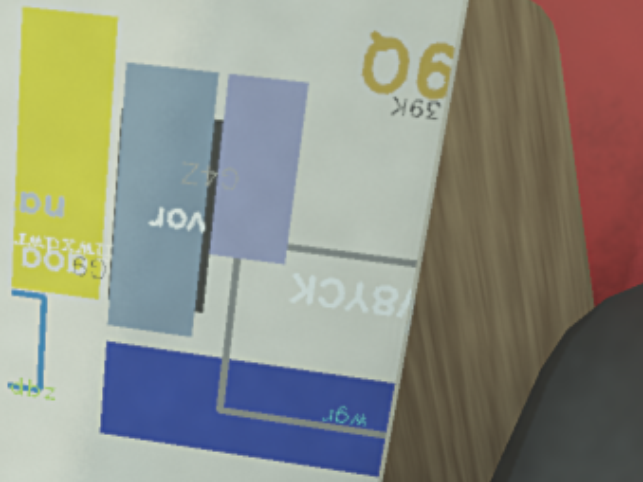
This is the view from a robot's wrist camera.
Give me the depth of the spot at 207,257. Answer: 16.8 centimetres
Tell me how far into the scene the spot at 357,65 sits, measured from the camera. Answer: 15.6 centimetres
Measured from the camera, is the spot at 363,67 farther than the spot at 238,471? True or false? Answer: false
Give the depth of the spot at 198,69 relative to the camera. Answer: 15.6 centimetres
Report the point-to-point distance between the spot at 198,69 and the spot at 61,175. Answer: 3.3 centimetres
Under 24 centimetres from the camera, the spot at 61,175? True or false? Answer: true
